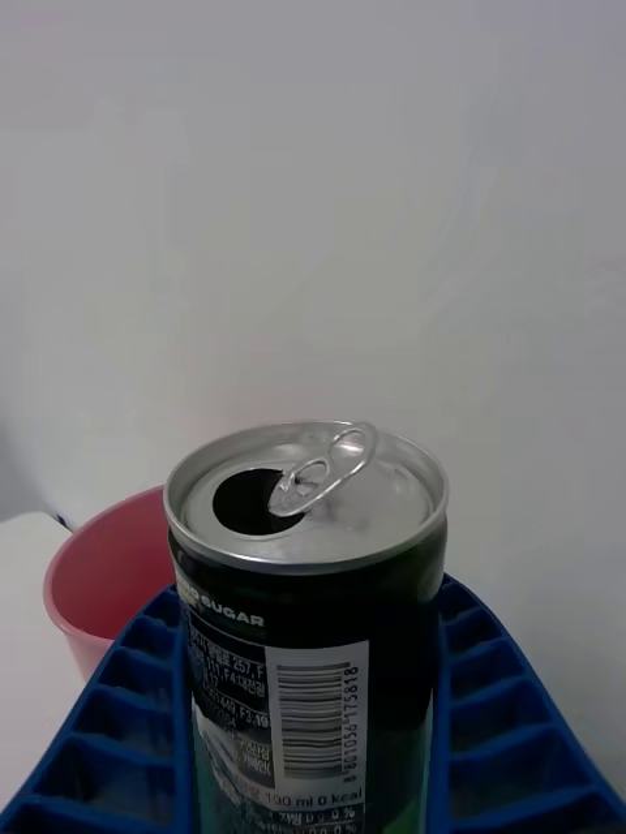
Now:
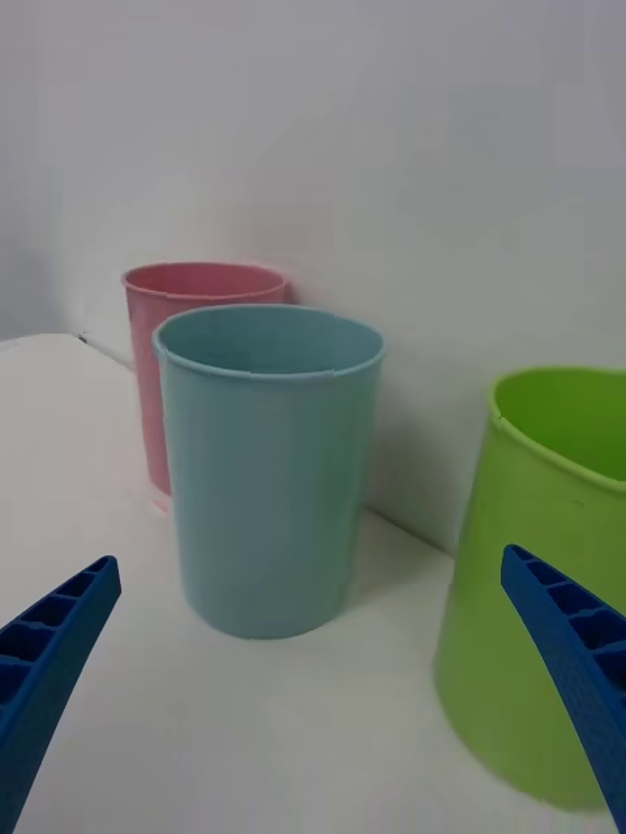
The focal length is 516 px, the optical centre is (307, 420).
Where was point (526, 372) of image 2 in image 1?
out of view
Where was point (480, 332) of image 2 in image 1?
out of view
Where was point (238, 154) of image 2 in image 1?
[207, 325]
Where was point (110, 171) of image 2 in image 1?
[49, 340]
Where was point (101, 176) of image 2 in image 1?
[40, 345]
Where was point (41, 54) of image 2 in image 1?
out of view
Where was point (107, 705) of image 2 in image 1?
out of view
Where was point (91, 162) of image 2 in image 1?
[27, 328]
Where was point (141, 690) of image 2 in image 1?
out of view
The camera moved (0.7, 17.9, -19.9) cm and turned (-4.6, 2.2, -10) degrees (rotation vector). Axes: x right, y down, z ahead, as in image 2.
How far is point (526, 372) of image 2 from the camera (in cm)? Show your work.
Same point in image 1: out of view, so can't triangulate
Depth ≈ 32.8 cm
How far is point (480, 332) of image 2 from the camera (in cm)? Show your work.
Same point in image 1: out of view, so can't triangulate
Depth ≈ 41.8 cm
